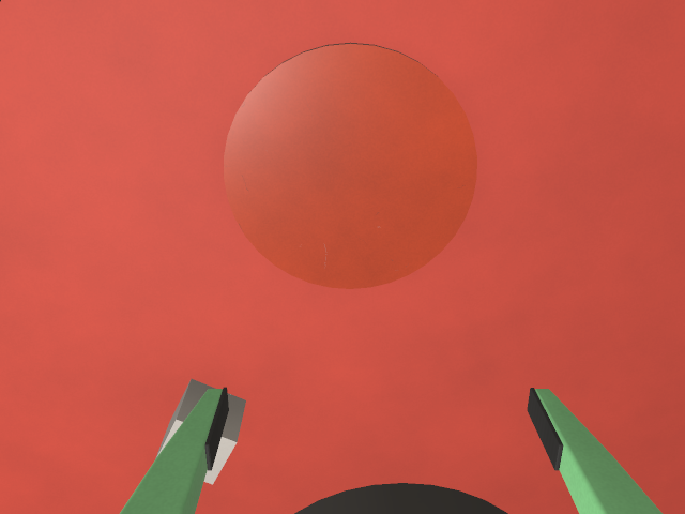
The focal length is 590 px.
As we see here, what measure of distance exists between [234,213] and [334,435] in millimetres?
128

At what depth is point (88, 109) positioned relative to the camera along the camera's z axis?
0.745 feet

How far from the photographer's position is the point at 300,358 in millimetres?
277

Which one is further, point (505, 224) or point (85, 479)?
point (85, 479)

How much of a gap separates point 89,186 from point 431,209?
141 mm

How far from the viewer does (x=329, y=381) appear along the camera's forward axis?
28.3 centimetres

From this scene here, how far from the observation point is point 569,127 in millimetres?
231

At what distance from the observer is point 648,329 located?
271mm

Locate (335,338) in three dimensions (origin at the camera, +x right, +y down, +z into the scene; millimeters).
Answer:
(-3, 38, 273)

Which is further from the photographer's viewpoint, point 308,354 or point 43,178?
point 308,354

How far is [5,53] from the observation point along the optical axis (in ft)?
0.72

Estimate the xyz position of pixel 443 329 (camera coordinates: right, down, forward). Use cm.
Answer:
(4.7, 3.3, 27.1)

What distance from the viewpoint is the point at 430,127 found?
0.23 metres

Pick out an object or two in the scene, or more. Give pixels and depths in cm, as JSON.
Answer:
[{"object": "coaster", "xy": [350, 166], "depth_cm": 23.3}]

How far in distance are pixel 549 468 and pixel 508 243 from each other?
13.4 centimetres

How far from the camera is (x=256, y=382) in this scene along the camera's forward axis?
28.3 cm

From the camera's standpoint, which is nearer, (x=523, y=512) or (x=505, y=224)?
(x=505, y=224)

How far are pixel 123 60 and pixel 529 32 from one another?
15.1cm
